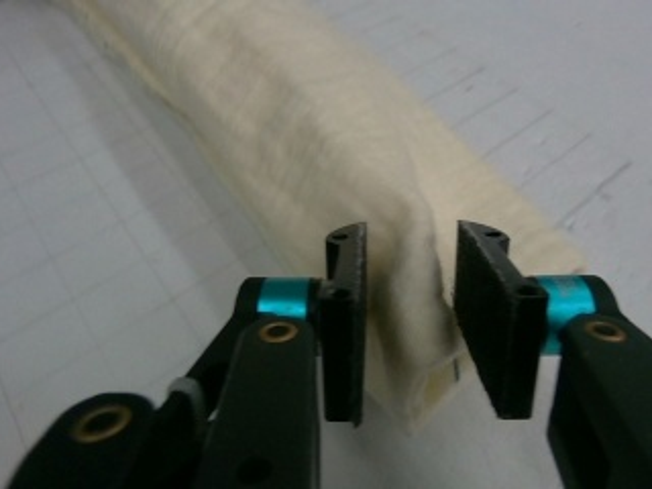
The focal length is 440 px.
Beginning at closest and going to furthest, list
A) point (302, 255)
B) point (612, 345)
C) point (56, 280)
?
point (612, 345)
point (302, 255)
point (56, 280)

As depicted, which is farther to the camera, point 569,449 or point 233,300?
point 233,300

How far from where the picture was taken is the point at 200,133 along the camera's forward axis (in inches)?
7.11

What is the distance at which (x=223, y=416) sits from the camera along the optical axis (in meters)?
0.053

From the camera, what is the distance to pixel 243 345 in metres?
0.066

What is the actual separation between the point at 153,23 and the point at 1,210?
0.096 m

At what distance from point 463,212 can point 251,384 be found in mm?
105

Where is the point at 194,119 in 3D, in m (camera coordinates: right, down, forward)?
(-0.052, -0.050, 0.183)

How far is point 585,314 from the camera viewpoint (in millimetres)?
70

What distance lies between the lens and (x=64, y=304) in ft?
0.475

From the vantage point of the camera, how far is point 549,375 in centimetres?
10.7

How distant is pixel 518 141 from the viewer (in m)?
0.174

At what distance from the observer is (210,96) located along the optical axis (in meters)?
0.178

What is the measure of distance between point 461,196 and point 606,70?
11.9cm

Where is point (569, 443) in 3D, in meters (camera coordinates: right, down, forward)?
(0.037, 0.031, 0.064)

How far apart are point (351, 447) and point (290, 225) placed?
0.213 ft

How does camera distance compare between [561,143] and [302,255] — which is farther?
[561,143]
